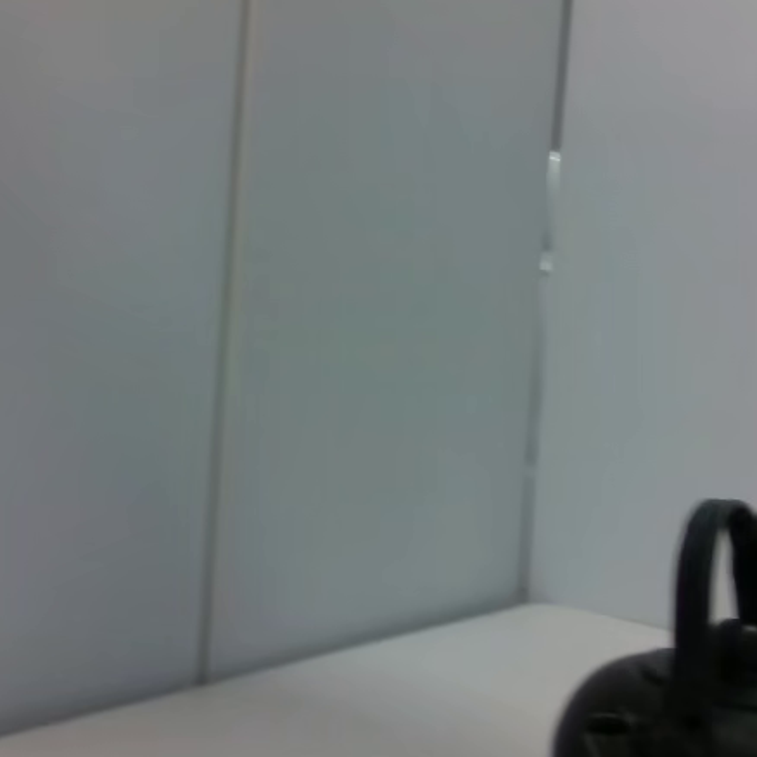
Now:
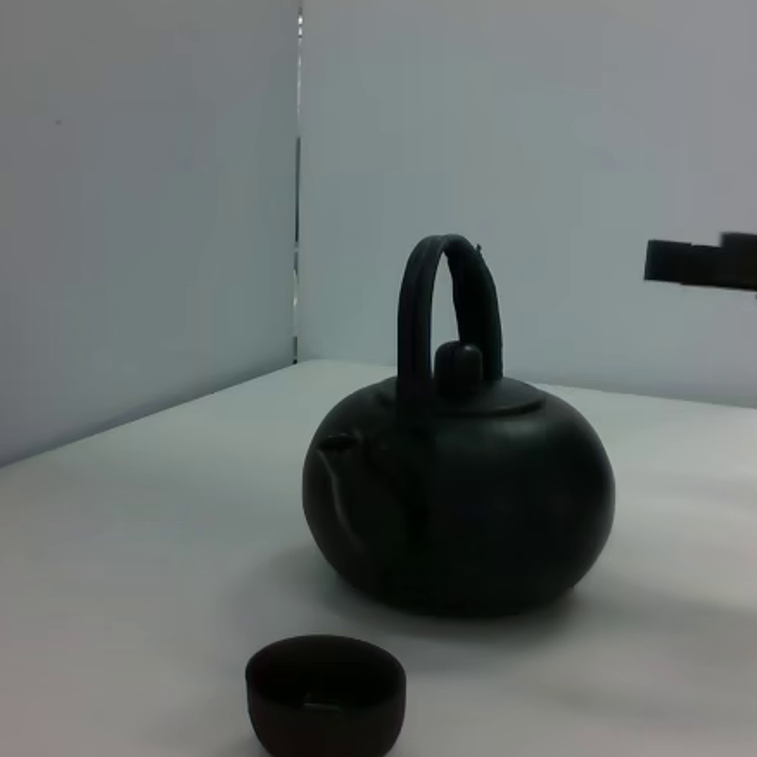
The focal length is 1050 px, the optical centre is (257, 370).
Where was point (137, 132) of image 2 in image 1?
[386, 356]
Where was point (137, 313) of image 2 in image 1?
[367, 535]
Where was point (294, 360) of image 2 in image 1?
[524, 599]
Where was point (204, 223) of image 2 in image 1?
[443, 449]
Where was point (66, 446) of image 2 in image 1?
[284, 667]
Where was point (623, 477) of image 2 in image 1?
out of view
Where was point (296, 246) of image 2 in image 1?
[534, 479]
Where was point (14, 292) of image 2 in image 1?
[253, 504]
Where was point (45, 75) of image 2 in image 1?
[307, 299]
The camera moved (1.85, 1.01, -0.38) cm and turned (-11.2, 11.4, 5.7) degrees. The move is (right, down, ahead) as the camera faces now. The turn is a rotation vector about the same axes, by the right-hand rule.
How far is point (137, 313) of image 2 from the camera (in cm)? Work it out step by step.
In image 1: (367, 535)
Lens distortion: small
With the camera's turn undone = (367, 535) rotated by (11.2, -11.4, -5.7) degrees = (162, 327)
Shift in x = 162 − 137 = 25 px
Pixels from centre = 162 − 257 = -95 px
Depth = (focal length × move right − pixels from centre × move ahead) / shift = (1050 × 1.85 − (-95) × (-0.38)) / 25 = (1942.5 − 36.1) / 25 = 1906.4 / 25 = 76.3 cm
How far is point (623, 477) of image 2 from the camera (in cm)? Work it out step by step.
In image 1: out of view, so can't triangulate
Depth ≈ 63.9 cm
